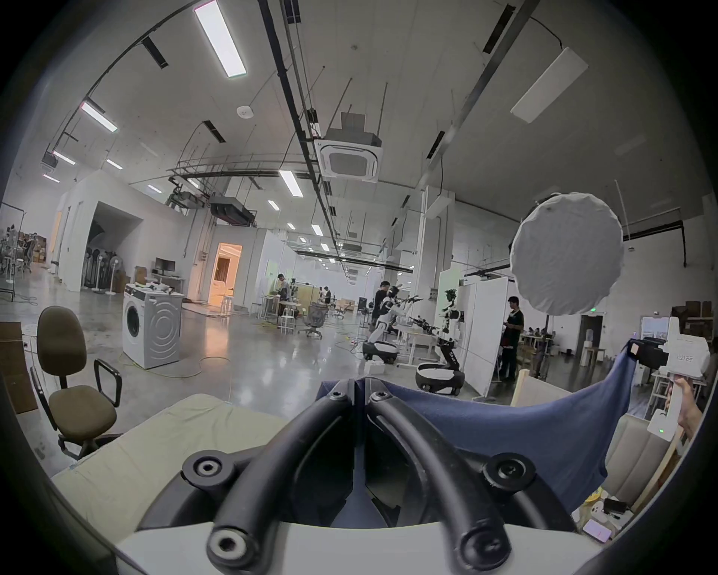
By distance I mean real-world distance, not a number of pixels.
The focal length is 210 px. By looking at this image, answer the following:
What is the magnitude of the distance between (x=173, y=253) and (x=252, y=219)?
10.492ft

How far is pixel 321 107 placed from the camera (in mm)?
3686

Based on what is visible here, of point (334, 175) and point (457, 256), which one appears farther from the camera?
point (457, 256)

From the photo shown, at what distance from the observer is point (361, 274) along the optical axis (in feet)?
24.37

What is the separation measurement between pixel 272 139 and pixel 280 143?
28.0 cm

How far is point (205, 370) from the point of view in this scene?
204.8 cm

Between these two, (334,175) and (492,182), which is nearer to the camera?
(334,175)

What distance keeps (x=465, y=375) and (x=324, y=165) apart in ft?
14.17

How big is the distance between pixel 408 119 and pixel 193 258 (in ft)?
24.58

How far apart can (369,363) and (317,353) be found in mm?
1279

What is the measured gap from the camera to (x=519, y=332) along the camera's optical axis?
342.5 cm

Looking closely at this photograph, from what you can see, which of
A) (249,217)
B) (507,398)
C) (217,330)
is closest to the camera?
(507,398)

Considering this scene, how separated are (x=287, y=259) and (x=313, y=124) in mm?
4734

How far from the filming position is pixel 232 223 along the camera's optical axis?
649.6cm

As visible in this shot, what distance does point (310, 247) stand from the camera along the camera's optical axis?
297.44 inches

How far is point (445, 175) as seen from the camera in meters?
5.46

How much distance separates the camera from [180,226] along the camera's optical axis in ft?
18.36

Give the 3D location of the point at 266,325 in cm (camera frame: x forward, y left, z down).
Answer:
(556.9, 262.0, 104.6)

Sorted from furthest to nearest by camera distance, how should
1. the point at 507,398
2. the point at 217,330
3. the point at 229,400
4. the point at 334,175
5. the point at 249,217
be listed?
the point at 249,217, the point at 217,330, the point at 334,175, the point at 507,398, the point at 229,400

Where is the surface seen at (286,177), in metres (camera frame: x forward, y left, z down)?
(3.918, 1.532, -2.330)

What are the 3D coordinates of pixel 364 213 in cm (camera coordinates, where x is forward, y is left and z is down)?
(813.0, -21.8, -295.4)

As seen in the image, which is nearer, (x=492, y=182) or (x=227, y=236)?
(x=492, y=182)

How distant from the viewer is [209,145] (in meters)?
4.76
